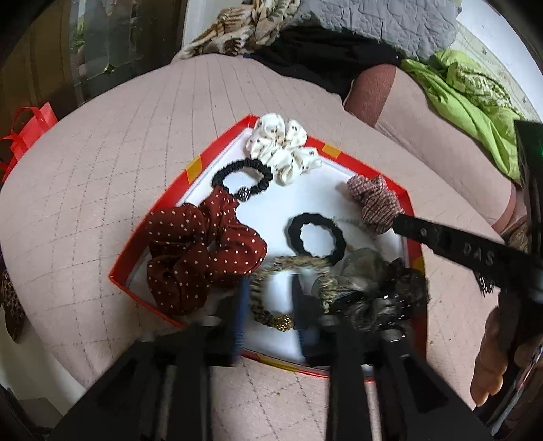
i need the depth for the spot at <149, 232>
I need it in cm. 12.2 cm
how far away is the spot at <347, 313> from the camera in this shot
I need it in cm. 12.3 cm
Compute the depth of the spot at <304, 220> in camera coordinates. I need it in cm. 19.8 cm
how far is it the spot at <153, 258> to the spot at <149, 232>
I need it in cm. 1.8 cm
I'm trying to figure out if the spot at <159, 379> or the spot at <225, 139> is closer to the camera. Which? The spot at <159, 379>
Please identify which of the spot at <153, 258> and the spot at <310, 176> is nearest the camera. The spot at <153, 258>
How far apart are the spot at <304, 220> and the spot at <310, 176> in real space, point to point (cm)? 7.8 cm
